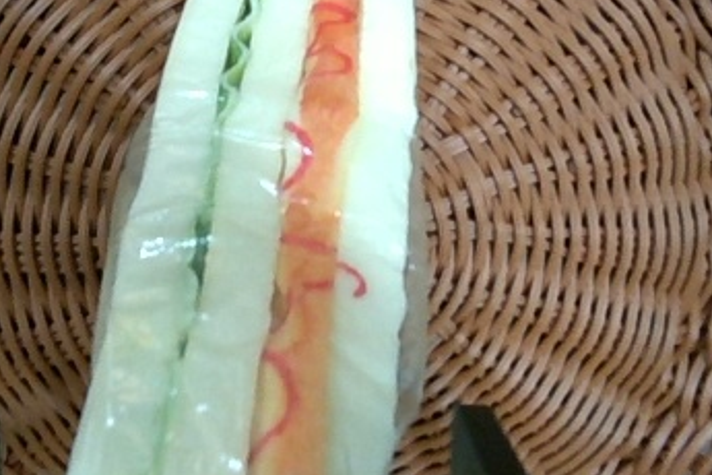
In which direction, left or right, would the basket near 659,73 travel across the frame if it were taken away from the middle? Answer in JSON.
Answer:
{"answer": "right"}
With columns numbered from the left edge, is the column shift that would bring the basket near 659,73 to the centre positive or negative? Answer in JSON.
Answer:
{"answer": "negative"}
